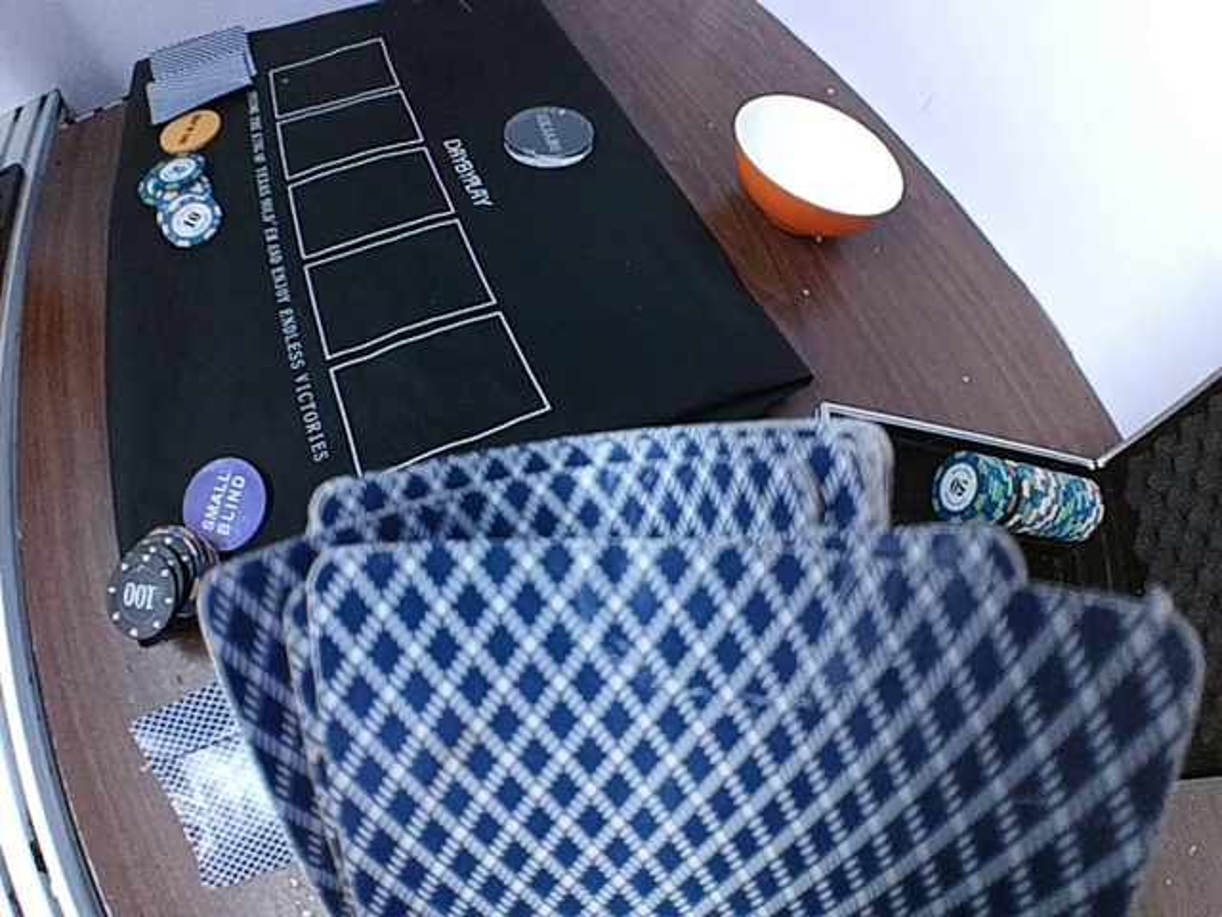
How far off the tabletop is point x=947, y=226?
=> 0.000 m
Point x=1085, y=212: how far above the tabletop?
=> 0.082 m
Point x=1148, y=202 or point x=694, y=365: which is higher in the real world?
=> point x=1148, y=202
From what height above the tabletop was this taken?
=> 0.286 m
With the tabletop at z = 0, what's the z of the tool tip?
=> 0.182 m
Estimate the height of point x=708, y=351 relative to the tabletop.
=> 0.016 m
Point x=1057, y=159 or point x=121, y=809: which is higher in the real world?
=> point x=1057, y=159
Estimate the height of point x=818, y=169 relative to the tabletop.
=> 0.022 m
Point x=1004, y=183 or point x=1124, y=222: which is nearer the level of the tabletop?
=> point x=1004, y=183
